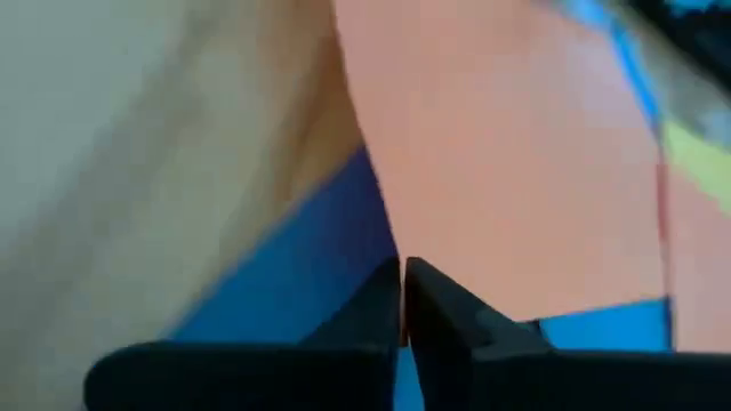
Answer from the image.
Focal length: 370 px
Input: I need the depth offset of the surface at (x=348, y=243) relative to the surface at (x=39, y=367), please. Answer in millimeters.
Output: approx. 57 mm
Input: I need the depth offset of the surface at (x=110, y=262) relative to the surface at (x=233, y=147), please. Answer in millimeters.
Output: approx. -36 mm
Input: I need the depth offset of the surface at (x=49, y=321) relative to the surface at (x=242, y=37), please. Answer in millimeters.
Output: approx. -75 mm
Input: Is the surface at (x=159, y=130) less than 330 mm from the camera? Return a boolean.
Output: true
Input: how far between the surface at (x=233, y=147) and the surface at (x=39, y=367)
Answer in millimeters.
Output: approx. 95 mm
